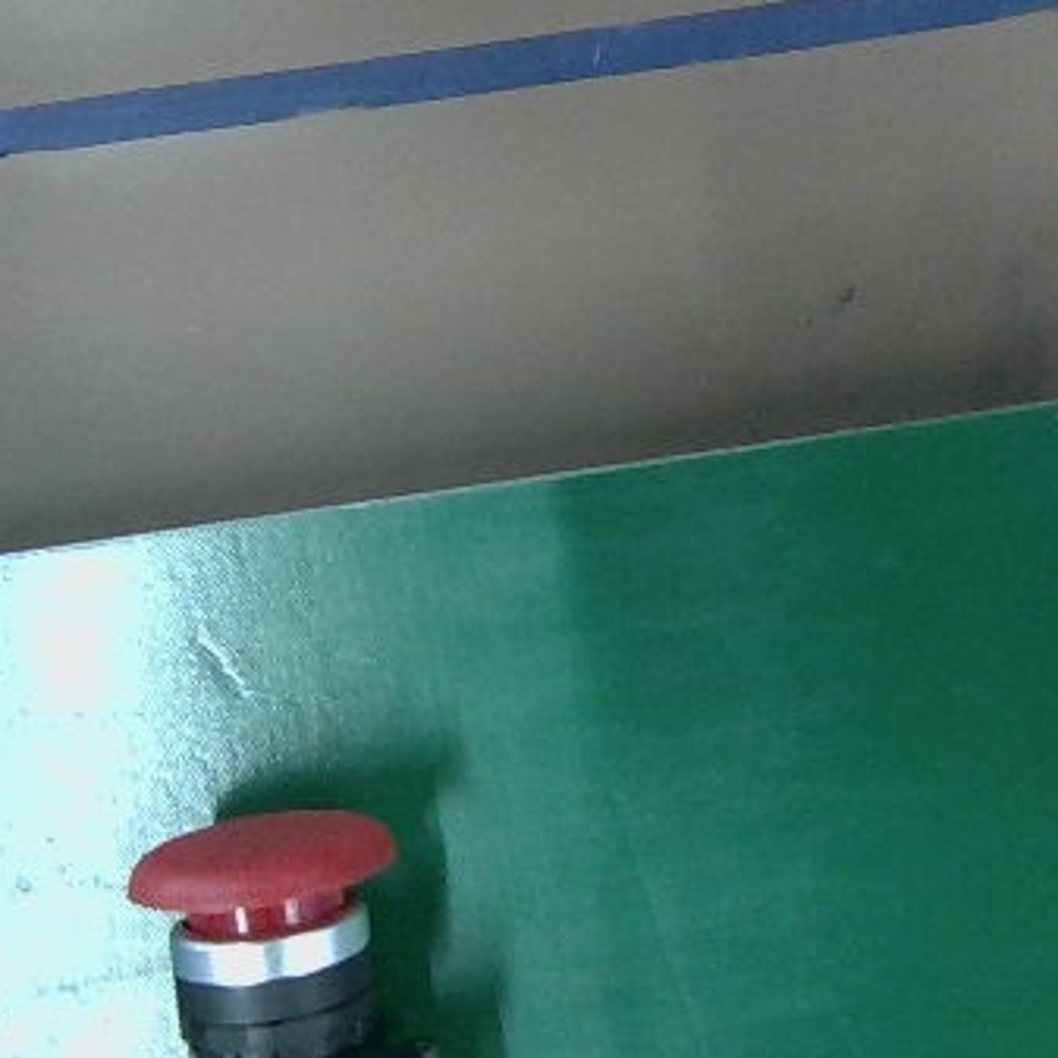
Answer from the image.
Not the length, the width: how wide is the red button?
0.019 m.
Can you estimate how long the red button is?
0.040 m.
